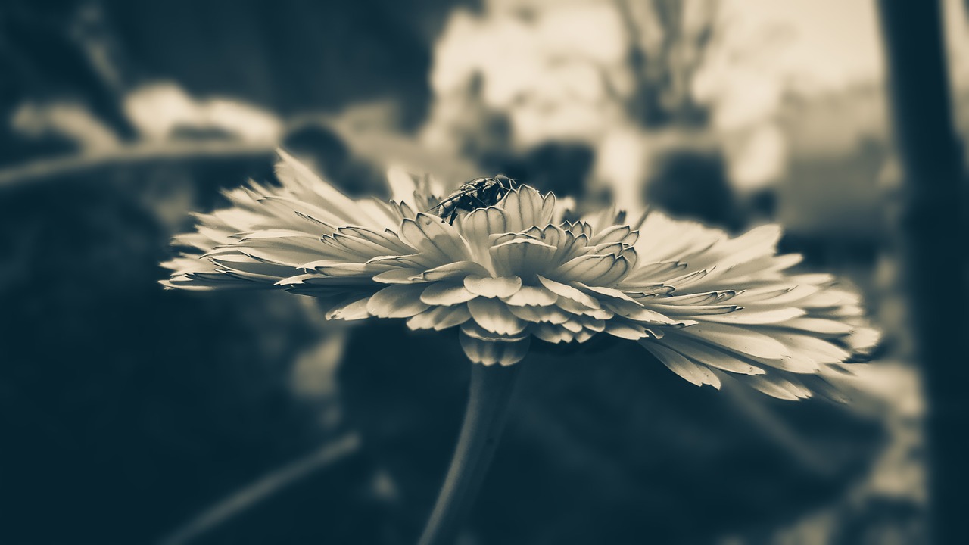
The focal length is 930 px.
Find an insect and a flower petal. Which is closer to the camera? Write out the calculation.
Insect: at (474, 196), depth ≈ 11.3 cm
Flower petal: at (682, 365), depth ≈ 9.2 cm
Depths: 9.2 < 11.3
Closer to the camera: flower petal
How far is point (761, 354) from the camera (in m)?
0.090
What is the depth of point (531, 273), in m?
0.095
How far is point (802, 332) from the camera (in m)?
0.100
